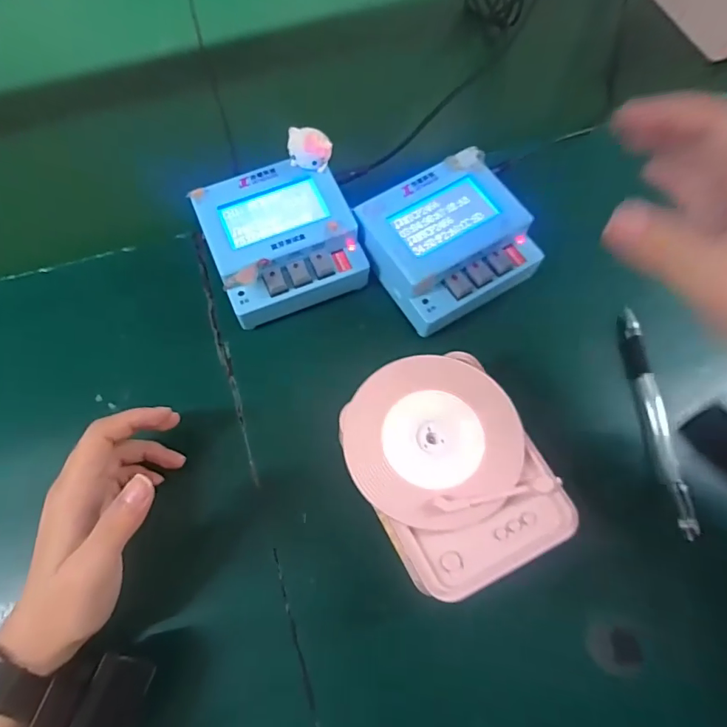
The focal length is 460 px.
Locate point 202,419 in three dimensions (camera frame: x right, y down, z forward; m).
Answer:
(-0.115, 0.041, 0.321)

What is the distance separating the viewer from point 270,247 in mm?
319

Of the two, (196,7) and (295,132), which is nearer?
(295,132)

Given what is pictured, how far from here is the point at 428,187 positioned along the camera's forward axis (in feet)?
1.13

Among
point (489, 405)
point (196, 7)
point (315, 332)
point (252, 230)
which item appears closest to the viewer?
point (489, 405)

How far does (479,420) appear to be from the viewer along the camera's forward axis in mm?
276

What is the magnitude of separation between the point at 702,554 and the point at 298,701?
0.26m

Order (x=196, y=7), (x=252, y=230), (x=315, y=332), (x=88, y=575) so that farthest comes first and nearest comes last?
(x=196, y=7) → (x=315, y=332) → (x=252, y=230) → (x=88, y=575)

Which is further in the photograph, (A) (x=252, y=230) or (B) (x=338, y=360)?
(B) (x=338, y=360)

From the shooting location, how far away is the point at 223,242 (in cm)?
32.3

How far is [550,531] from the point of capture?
0.845ft

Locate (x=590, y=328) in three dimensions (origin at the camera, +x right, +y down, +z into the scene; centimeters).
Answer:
(16.8, -2.4, 36.2)

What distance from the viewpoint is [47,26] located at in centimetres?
71.1

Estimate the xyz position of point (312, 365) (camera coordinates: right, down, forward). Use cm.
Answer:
(-4.1, 0.3, 36.5)

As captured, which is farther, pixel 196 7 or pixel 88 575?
pixel 196 7

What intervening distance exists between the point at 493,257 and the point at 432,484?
171 mm

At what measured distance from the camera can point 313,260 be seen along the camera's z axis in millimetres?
334

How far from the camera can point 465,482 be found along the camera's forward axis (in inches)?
10.26

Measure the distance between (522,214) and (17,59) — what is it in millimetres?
829

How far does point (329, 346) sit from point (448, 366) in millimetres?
111

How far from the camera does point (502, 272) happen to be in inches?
13.21

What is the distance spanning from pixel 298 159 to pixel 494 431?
0.23 meters

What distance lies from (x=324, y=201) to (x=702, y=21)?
1.424ft
